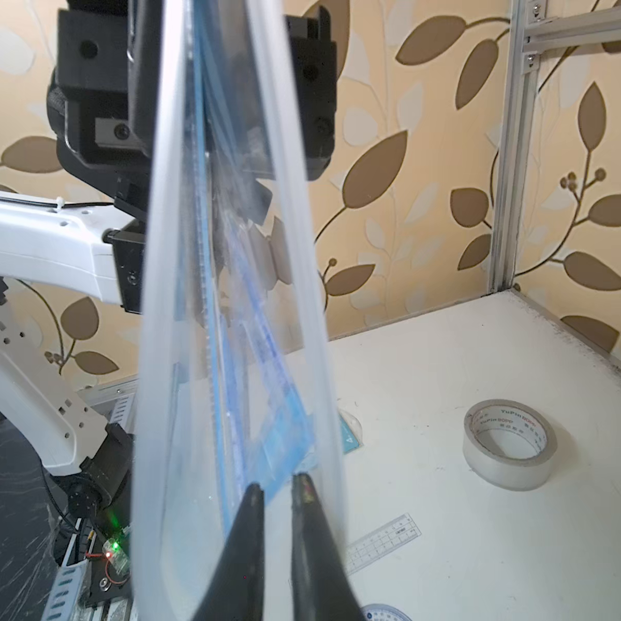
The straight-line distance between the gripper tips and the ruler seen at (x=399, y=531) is 40 cm.
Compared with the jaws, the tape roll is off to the right.
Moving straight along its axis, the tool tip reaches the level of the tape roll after 22 cm.
